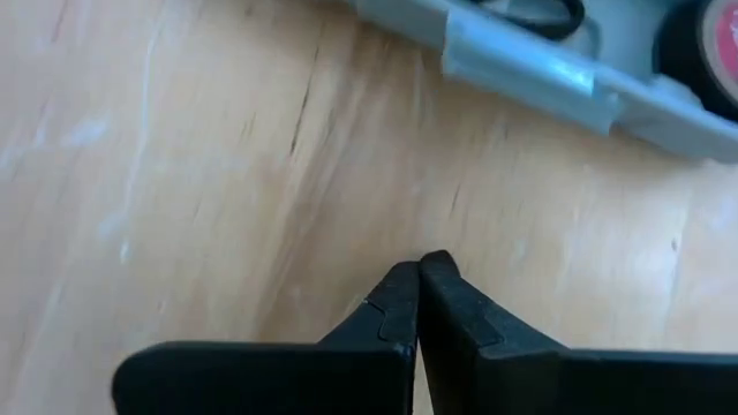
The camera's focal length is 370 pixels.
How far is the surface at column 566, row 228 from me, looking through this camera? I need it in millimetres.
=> The surface at column 566, row 228 sits about 105mm away.
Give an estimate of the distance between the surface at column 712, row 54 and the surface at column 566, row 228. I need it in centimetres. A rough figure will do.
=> 6cm
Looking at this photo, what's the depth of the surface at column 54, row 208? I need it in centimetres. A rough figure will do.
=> 9cm or so.
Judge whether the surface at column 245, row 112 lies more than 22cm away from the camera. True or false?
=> false
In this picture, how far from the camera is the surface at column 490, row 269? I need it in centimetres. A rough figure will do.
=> Looks like 10cm.
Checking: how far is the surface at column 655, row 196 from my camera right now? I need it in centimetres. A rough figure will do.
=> Maybe 11cm.
